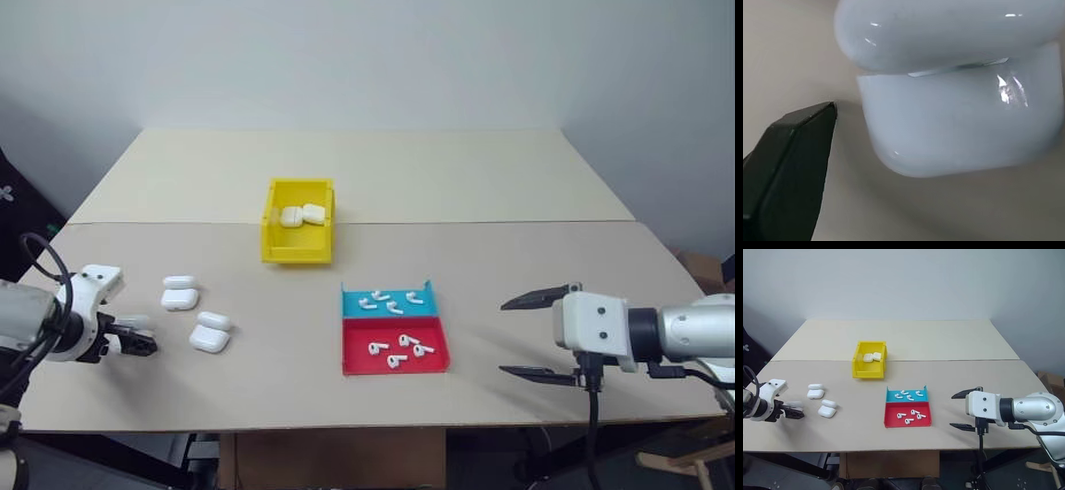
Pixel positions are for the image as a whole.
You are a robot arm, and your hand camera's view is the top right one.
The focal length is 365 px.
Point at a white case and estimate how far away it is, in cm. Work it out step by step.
Location: (959, 72)
Opposite edges: (860, 86), (1058, 51)
Size in the image = √((1058 - 860)² + (86 - 51)²) = 201 px
True size ≈ 4.9 cm
Depth = focal length × true size / size in the image = 365 × 4.9 / 201 = 8.9 cm
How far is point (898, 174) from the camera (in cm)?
10.1
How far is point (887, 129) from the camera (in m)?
0.089
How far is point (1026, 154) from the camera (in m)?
0.089
